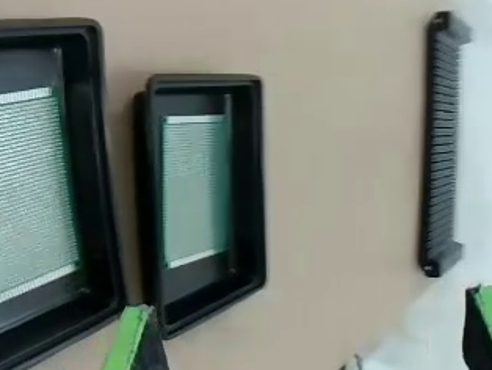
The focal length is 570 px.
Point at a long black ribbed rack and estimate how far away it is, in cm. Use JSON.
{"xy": [441, 145], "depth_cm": 103.5}
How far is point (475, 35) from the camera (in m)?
2.21
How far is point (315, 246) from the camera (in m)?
0.65
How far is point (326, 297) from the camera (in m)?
0.68
